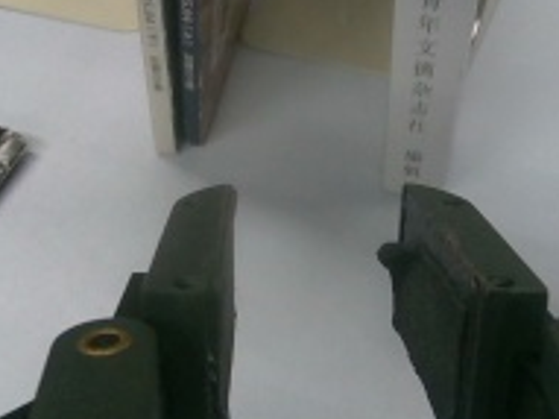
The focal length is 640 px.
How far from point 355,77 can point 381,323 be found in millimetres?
92

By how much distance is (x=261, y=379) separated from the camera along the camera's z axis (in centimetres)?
16.2

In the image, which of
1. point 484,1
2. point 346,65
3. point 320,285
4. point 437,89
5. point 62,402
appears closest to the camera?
point 62,402

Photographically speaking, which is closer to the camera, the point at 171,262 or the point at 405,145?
the point at 171,262

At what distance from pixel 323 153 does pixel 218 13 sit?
54mm

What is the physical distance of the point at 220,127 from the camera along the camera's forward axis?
0.214 meters

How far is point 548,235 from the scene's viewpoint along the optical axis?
0.576ft

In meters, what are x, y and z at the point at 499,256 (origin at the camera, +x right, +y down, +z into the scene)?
(0.026, 0.006, 0.077)

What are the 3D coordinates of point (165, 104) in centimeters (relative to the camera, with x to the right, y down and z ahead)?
(-3.4, -3.2, 18.9)

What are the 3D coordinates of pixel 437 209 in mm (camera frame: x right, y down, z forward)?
(22, 0, 89)

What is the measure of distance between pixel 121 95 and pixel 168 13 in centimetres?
7.2

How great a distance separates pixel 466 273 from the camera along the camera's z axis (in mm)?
75

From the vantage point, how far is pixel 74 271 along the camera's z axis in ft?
0.613

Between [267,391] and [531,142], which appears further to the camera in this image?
[531,142]

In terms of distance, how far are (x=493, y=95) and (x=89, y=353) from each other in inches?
6.88

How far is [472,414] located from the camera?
7.5cm

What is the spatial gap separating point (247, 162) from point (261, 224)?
0.97 inches

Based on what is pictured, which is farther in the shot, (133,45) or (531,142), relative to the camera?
(133,45)

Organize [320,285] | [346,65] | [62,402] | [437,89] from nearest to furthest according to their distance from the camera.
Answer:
[62,402] < [437,89] < [320,285] < [346,65]

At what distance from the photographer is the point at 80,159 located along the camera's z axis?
21.2 cm

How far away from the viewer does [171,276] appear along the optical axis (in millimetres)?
75

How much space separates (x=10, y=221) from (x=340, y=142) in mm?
109

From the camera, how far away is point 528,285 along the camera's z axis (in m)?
0.072
